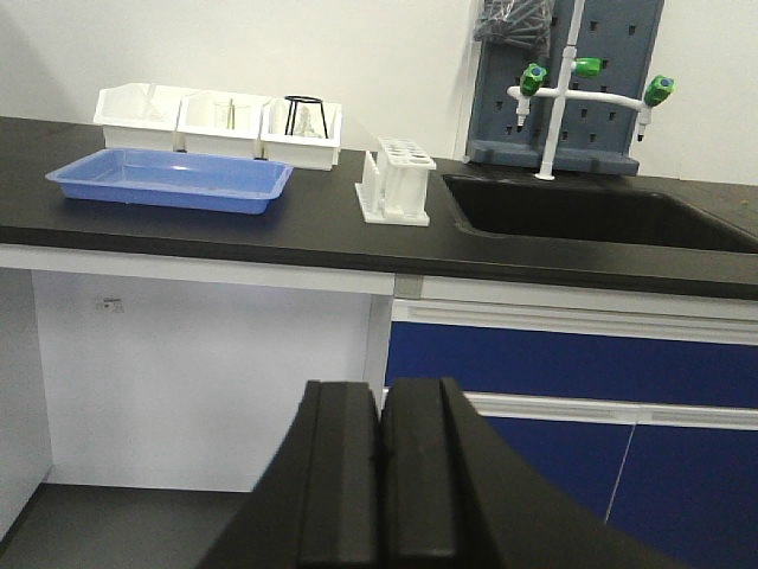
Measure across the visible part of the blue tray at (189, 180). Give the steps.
Real span ≈ 33.0 cm
Edges: (59, 169), (282, 188)
Apparent span = √((282 - 59)² + (188 - 169)²) = 224 px
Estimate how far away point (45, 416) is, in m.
1.25
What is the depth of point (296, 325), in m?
1.20
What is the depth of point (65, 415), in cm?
124.8
